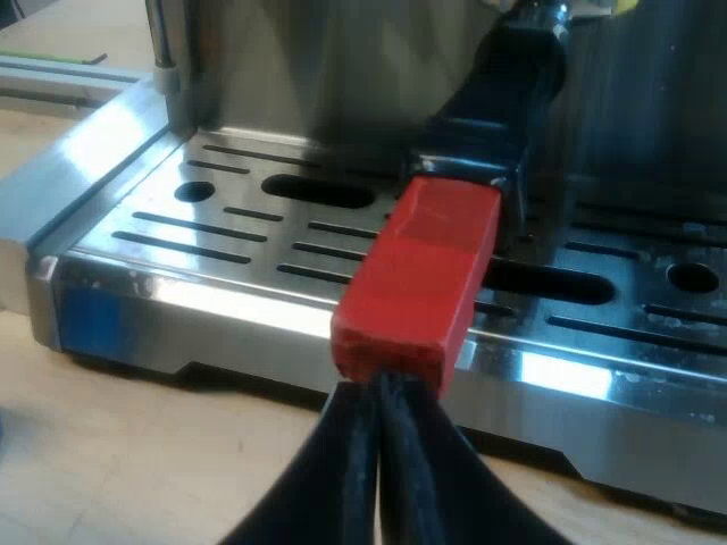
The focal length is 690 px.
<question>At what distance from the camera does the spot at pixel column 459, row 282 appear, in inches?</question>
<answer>roughly 5.0 inches</answer>
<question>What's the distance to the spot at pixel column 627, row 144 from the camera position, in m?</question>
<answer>roughly 0.313 meters</answer>
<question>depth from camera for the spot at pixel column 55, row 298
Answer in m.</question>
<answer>roughly 0.297 meters</answer>
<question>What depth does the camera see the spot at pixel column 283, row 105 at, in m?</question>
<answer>roughly 0.354 meters</answer>
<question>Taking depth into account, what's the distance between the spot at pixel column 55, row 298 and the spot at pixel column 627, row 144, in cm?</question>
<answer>roughly 25.9 centimeters</answer>
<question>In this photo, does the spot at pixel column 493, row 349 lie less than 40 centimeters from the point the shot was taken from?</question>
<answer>yes</answer>
